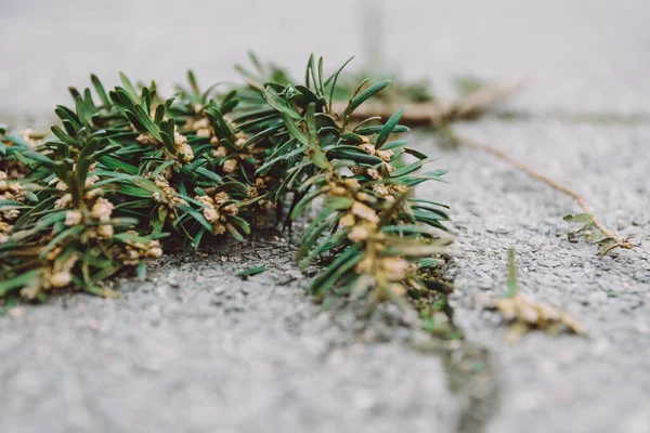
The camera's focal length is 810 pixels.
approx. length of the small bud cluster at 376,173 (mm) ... 26
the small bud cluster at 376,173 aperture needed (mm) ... 14
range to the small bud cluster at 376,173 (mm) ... 304
